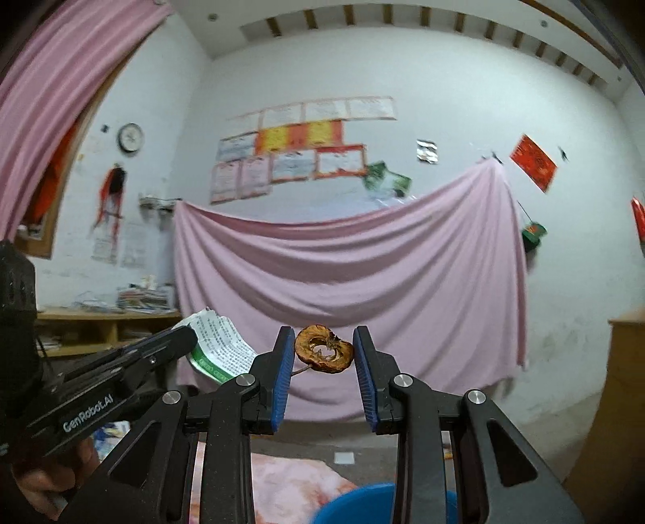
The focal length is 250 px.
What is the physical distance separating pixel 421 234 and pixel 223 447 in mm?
1160

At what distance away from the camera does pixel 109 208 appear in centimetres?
97.7

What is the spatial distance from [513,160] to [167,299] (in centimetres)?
220.4

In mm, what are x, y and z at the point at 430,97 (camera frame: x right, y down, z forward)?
(714, -1101, 1200)

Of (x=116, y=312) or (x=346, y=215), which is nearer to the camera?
(x=116, y=312)

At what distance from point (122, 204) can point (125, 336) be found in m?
0.770

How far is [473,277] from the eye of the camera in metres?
0.987

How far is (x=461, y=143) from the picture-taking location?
1.128 meters

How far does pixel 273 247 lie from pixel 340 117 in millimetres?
883

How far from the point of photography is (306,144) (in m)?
1.303

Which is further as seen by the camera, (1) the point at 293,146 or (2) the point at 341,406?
(1) the point at 293,146

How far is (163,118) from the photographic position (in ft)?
4.236

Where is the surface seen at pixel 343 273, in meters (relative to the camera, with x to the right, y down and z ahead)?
(0.107, 0.024, 1.121)

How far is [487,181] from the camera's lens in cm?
102.8

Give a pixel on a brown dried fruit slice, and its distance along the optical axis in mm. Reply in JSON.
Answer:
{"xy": [324, 348], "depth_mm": 116}

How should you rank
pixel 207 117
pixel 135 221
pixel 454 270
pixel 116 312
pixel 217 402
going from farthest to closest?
1. pixel 207 117
2. pixel 135 221
3. pixel 454 270
4. pixel 116 312
5. pixel 217 402

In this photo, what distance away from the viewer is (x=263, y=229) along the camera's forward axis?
120.4cm

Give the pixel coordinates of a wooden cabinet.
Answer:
(624, 403)

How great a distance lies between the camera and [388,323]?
1053 millimetres
